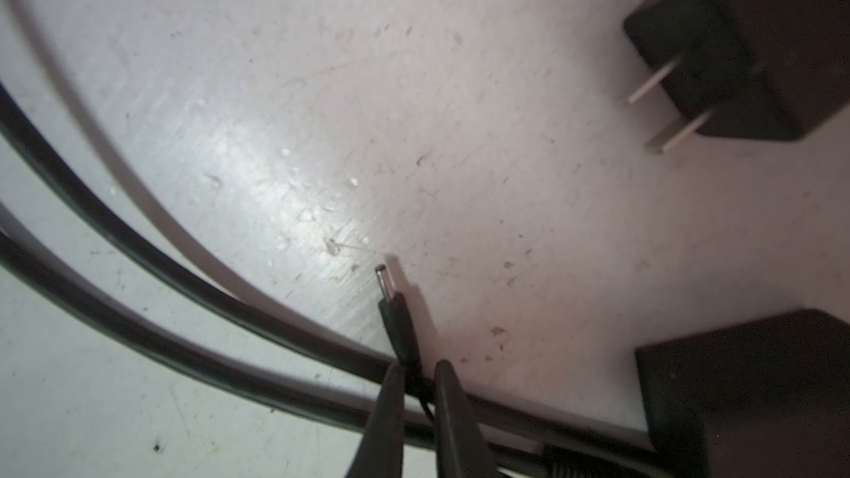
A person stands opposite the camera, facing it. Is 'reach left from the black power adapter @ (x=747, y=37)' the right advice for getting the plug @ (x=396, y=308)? no
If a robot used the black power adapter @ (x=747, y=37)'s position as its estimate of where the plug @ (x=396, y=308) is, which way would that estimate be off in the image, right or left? right
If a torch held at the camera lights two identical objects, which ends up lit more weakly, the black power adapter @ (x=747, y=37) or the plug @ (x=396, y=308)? the plug
